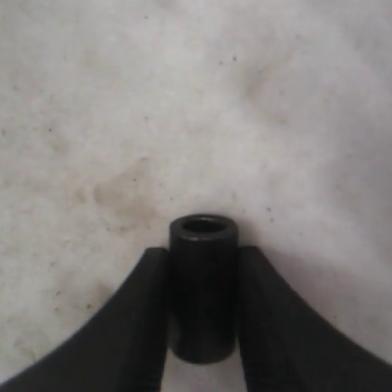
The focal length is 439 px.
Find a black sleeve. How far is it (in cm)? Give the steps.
Pixel: (204, 303)
Endpoints: (203, 214), (203, 363)
Size in the image = 363 - 214 = 149 px
Real size ≈ 3.6 cm
Distance = focal length · real size / size in the image = 439 · 3.6 / 149 = 10.6 cm
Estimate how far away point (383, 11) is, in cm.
10.4
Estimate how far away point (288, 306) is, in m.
0.085
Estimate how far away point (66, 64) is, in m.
0.123
